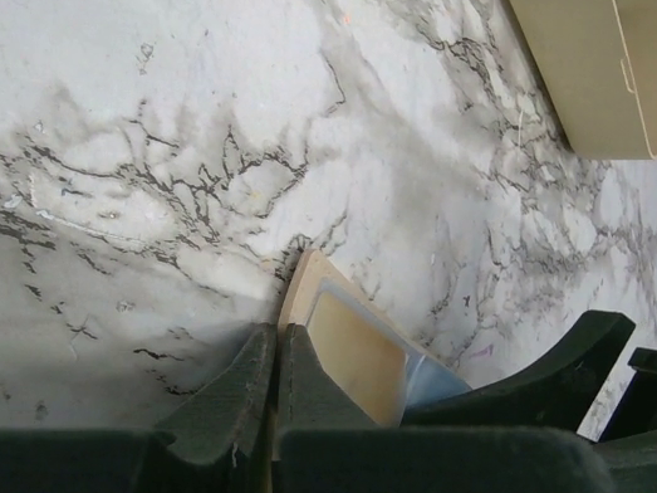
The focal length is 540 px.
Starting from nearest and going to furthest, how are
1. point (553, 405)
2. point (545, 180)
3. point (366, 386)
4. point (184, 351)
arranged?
point (184, 351) → point (366, 386) → point (553, 405) → point (545, 180)

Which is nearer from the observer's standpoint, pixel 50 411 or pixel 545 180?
pixel 50 411

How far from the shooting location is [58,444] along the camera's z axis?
0.032m

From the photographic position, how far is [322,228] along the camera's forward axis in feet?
0.549

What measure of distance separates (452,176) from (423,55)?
1.98 inches

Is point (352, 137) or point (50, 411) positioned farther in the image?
point (352, 137)

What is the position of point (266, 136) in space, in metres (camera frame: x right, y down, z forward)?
(-0.017, -0.029, 0.147)

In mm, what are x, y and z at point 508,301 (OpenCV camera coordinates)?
(92, 28, 281)

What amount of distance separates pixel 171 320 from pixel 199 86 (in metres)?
0.056

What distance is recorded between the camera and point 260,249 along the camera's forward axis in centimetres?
14.8

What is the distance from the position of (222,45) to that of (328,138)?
0.045 metres

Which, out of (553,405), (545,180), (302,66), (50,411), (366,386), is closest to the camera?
(50,411)

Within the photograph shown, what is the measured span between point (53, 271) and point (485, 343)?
0.692 ft

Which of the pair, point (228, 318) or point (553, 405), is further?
point (553, 405)

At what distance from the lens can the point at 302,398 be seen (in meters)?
0.090

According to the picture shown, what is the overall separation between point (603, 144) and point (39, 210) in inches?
11.54

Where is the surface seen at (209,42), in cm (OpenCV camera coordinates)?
(-2.9, -4.9, 13.1)

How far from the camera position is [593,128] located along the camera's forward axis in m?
0.298

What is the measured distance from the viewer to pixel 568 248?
1.148 feet

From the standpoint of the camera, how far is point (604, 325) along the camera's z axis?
0.738ft

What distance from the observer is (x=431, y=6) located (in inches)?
8.07

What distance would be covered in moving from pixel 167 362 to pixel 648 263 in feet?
1.792

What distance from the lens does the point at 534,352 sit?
1.043 feet
